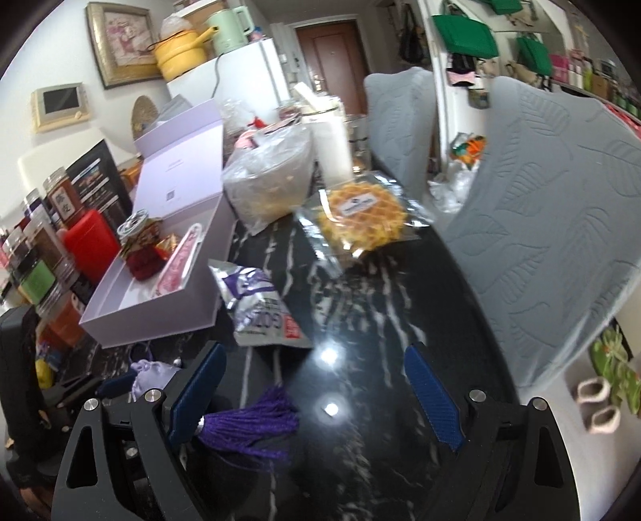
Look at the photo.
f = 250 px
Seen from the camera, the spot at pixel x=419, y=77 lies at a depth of 15 inches.
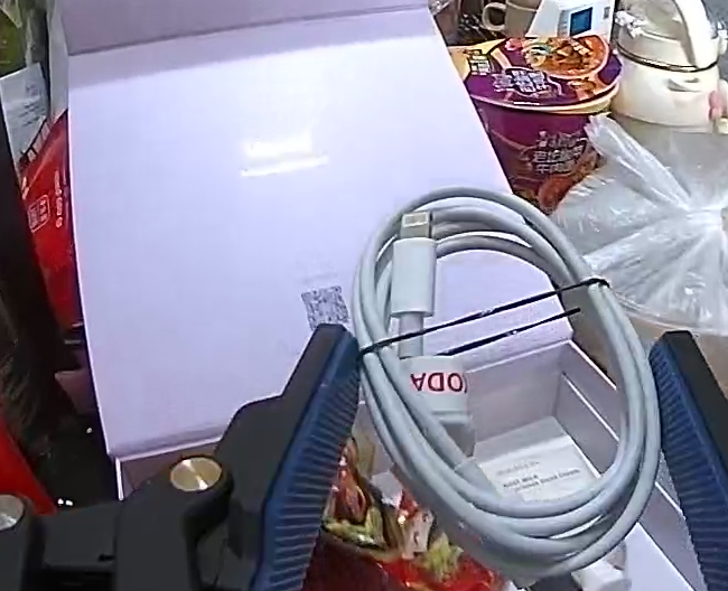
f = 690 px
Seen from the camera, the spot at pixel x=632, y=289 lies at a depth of 12 inches.
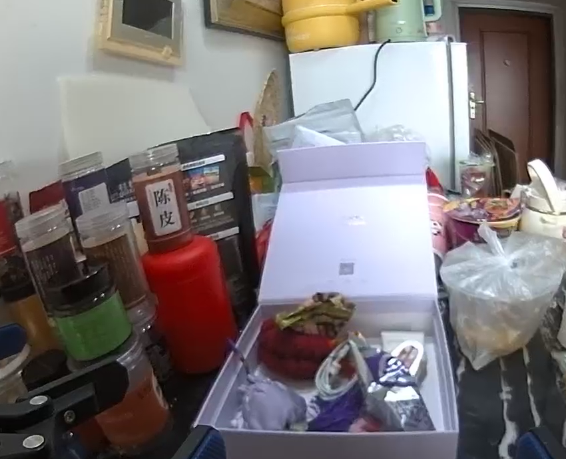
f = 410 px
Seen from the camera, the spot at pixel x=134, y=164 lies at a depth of 18 inches.
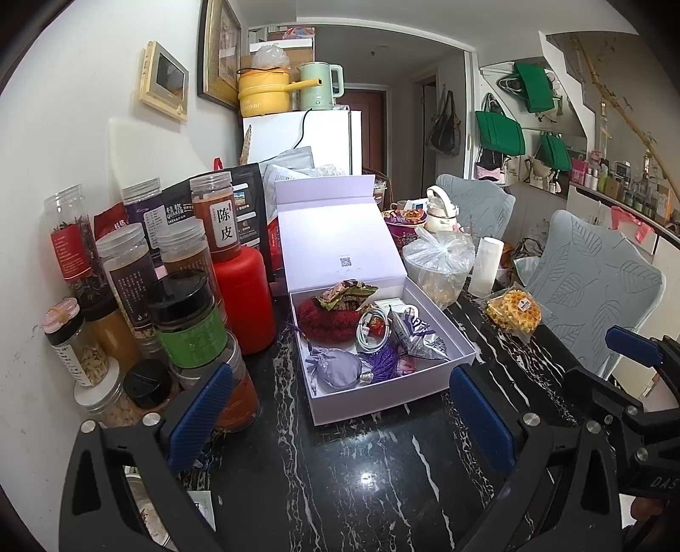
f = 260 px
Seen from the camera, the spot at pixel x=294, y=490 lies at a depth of 8 inches.
